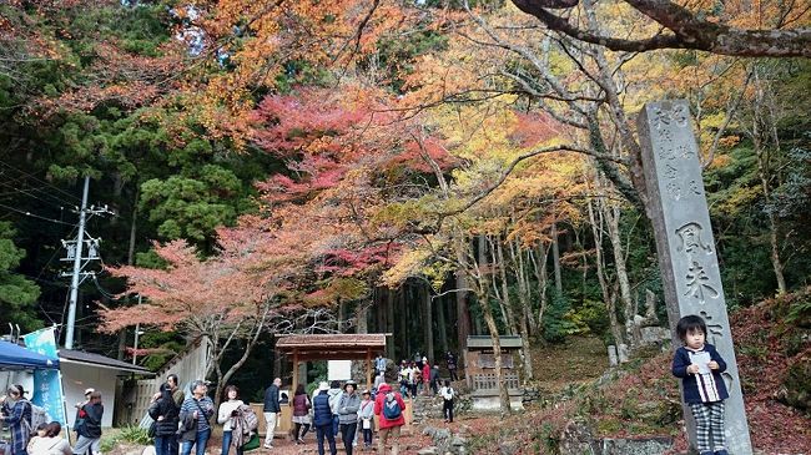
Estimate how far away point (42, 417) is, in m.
7.94
